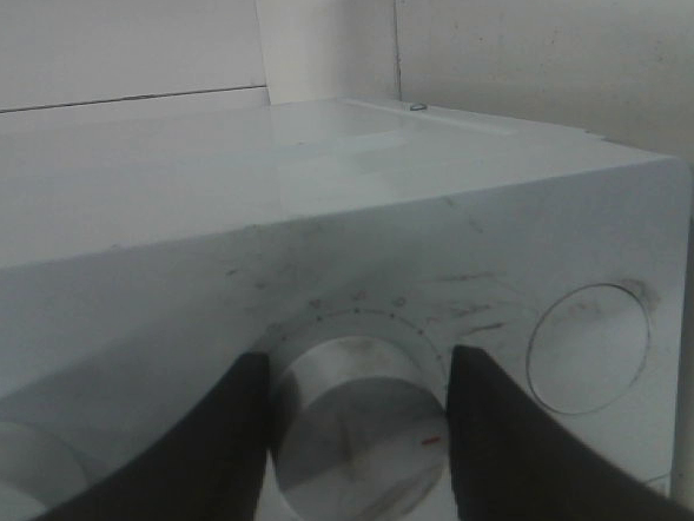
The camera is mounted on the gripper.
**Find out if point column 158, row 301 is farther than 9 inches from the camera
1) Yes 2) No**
2

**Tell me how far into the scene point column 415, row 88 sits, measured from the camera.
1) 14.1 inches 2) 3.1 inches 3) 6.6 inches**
1

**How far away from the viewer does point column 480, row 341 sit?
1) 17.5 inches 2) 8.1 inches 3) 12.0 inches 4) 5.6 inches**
4

